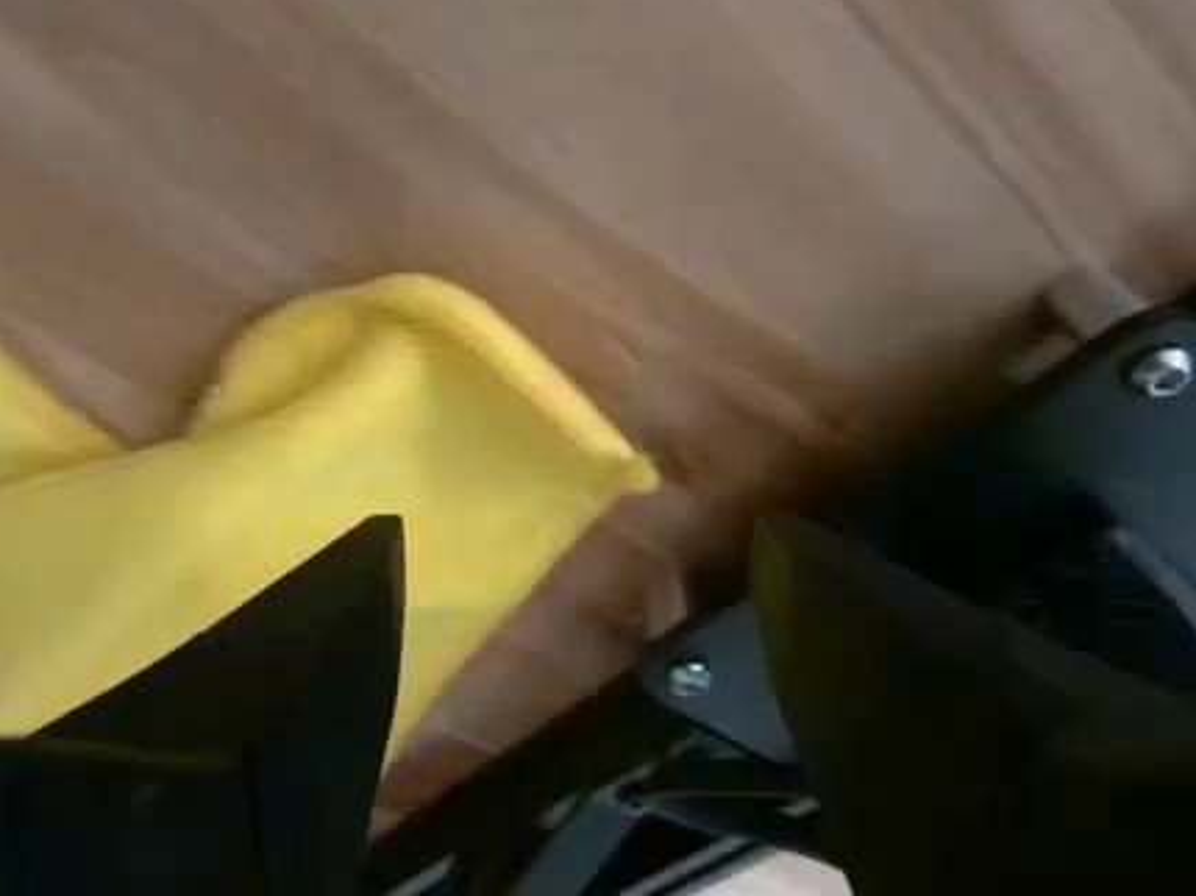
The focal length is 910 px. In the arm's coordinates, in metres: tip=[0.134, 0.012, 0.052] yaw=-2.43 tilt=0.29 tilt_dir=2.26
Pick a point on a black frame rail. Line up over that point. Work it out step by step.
Black frame rail: at (1155, 507)
Where the gripper would land: (565, 275)
Error right in the picture: about 0.110 m
Error up in the picture: about -0.036 m
Picture right, in the arm's axes = (cos(yaw), sin(yaw)) = (cos(-2.43), sin(-2.43)) = (-0.757, -0.653)
Picture up, in the arm's axes = (-sin(yaw), cos(yaw)) = (0.653, -0.757)
Move = error right * picture right + error up * picture up = 0.110 * (-0.757, -0.653) + (-0.036) * (0.653, -0.757) = (-0.107, -0.045) m
Goal = tip + move = (0.134, 0.012) + (-0.107, -0.045) = (0.027, -0.033) m
Distance to move = sqrt((-0.107)^2 + (-0.045)^2) = 0.116 m
Lined up already (within 0.02 m)? 0.116 >= 0.02, so no
